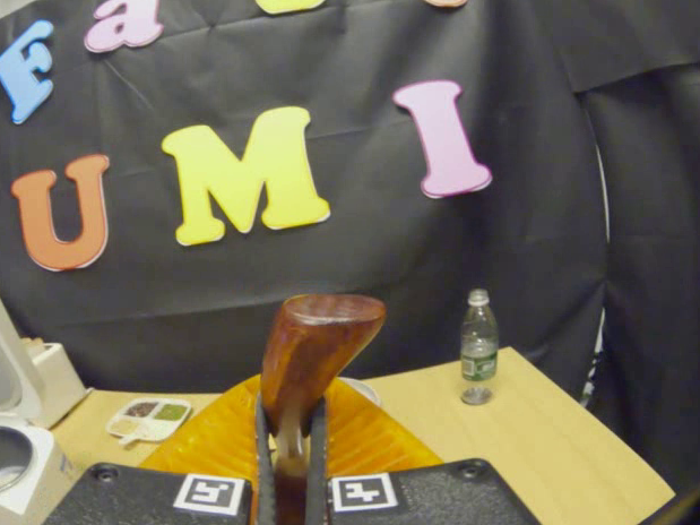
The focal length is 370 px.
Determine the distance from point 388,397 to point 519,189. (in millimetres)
609 millimetres.
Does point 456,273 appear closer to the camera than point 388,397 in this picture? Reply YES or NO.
NO.
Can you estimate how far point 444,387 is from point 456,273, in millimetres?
300 millimetres.
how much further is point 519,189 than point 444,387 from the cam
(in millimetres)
136 millimetres.
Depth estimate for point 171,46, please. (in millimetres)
647 millimetres.
